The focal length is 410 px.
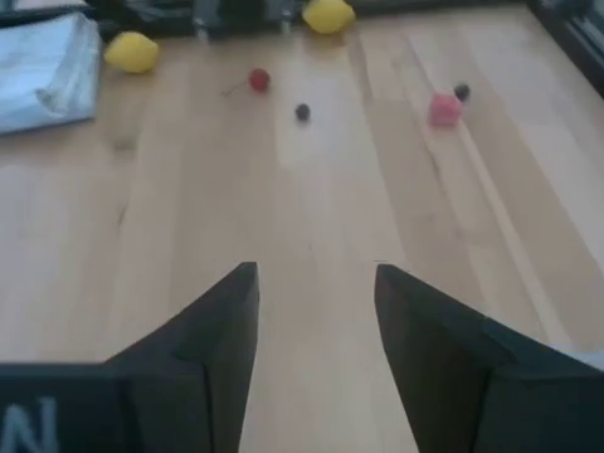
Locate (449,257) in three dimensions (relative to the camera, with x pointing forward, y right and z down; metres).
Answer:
(0.325, 0.114, 0.024)

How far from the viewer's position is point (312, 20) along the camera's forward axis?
1.599 feet

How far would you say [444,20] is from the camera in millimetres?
516

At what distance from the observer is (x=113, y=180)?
14.74 inches

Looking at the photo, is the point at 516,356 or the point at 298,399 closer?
the point at 516,356

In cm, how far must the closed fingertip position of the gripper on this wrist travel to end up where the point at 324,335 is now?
19.0

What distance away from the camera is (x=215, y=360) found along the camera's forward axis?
67 mm

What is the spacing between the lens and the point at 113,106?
17.19 inches

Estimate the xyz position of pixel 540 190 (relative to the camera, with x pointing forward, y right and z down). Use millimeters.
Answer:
(361, 204, -31)

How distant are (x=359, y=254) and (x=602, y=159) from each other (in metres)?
0.245

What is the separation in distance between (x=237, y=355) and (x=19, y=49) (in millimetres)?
515

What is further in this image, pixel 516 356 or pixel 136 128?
pixel 136 128

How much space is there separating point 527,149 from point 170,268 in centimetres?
33.8

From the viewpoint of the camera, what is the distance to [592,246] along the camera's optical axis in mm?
330

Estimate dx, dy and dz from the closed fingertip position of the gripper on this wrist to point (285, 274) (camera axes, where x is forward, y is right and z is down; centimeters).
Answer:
(20.7, -1.7, 1.9)

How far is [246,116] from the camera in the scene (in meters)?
0.422

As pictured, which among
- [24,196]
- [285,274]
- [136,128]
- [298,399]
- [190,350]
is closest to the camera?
[190,350]

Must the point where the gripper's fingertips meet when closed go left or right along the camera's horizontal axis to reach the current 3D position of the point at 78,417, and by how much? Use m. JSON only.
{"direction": "left", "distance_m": 0.023}

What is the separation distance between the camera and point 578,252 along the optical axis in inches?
12.86

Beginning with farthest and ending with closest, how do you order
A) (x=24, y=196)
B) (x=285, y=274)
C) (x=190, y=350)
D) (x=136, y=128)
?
(x=136, y=128) → (x=24, y=196) → (x=285, y=274) → (x=190, y=350)

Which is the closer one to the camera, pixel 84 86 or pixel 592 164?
pixel 592 164

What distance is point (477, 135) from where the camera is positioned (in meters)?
0.402

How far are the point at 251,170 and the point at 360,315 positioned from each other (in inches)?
6.61

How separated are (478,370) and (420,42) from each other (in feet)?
1.655

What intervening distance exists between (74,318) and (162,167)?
0.157 meters

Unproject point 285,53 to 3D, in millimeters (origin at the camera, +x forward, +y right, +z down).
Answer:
(485, -21, -206)

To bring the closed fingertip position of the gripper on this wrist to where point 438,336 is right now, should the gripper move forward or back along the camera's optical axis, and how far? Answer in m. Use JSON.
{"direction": "back", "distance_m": 0.035}
